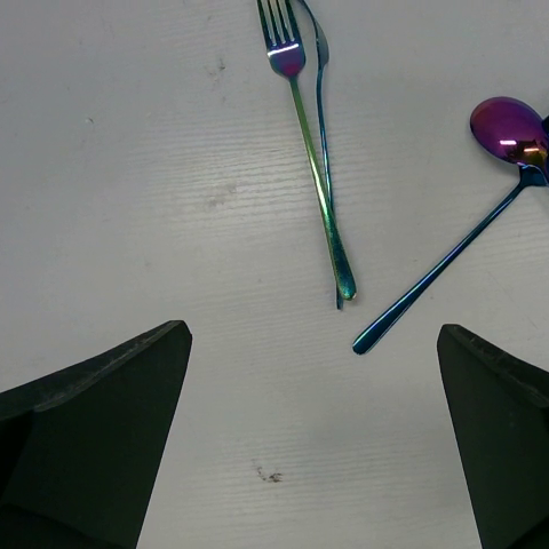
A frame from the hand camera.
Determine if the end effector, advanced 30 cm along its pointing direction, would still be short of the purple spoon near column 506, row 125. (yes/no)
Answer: No
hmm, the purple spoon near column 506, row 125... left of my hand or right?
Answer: right
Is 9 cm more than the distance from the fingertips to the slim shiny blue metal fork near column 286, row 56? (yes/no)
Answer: No
